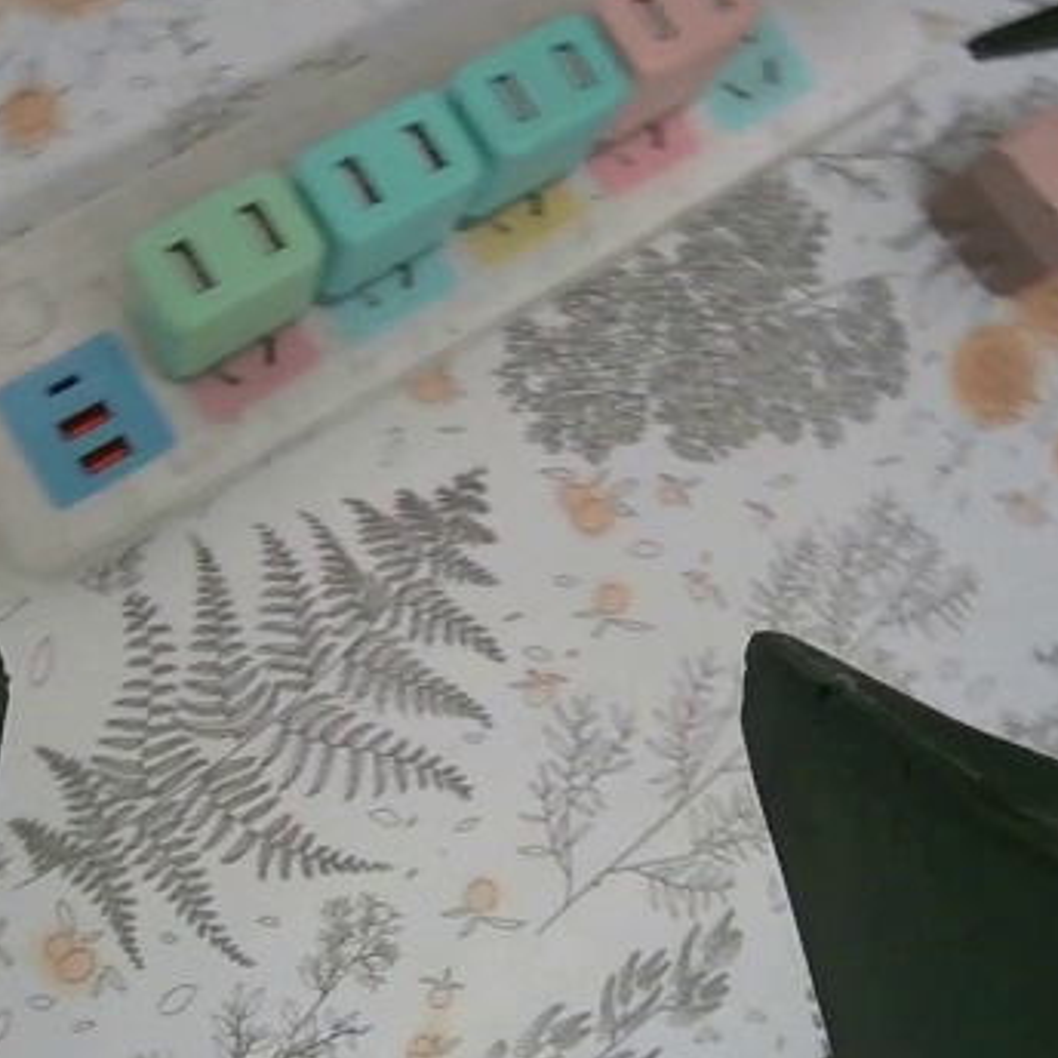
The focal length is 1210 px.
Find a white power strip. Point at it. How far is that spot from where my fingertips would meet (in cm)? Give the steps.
Where the fingertips would meet: pixel (367, 652), depth ~ 14.9 cm
White power strip: pixel (838, 44), depth ~ 34.7 cm
Forward = object depth - fingertip depth = 34.7 - 14.9 = 19.8 cm
Right of the fingertips ~ 13.8 cm
Down from the fingertips ~ -15.1 cm
Straight-line distance = sqrt(forward**2 + right**2 + down**2) = sqrt(19.8**2 + 13.8**2 + (-15.1)**2) = 28.5 cm
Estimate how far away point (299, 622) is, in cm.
32.6
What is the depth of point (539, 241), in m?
0.322
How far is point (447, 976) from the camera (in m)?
0.318
